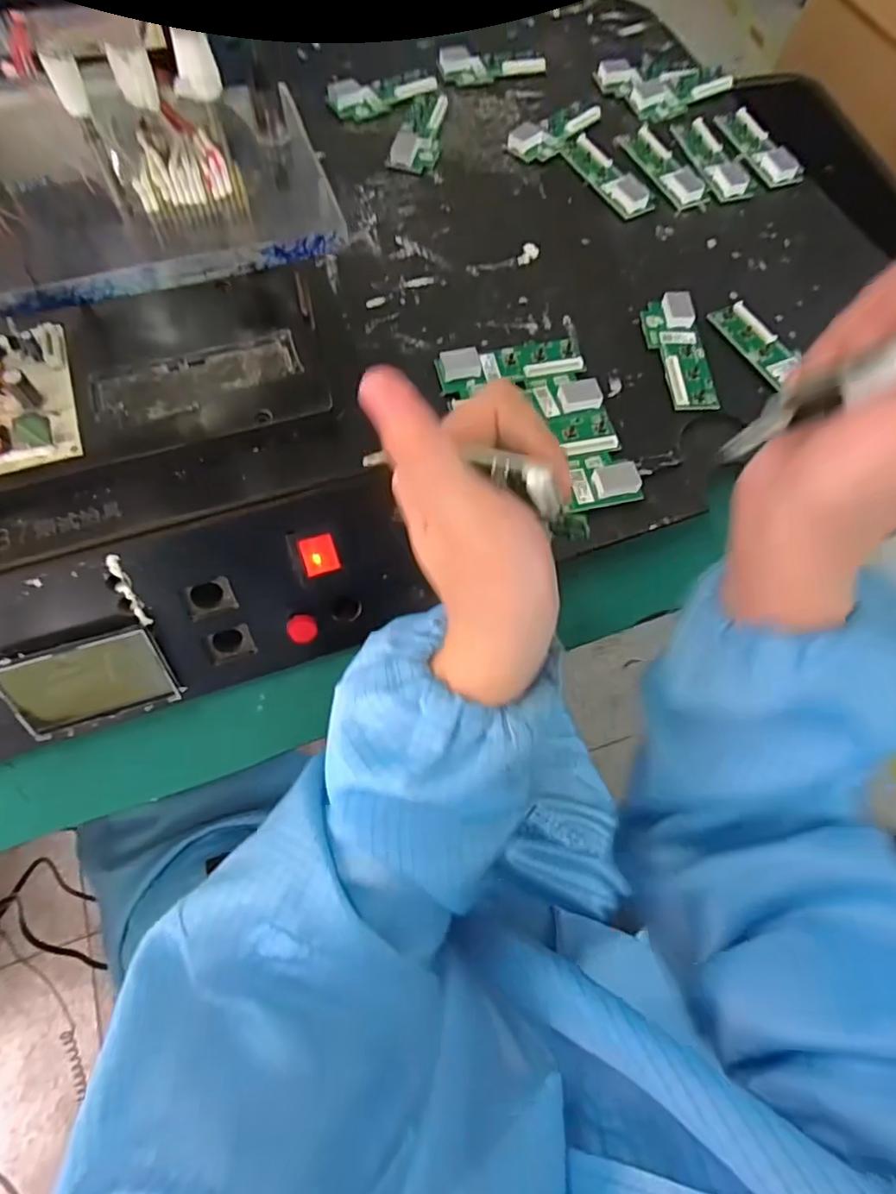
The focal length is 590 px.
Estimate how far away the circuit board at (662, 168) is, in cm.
50.6
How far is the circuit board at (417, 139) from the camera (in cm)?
50.5
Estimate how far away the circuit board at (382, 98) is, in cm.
52.1
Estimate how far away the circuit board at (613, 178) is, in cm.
49.6
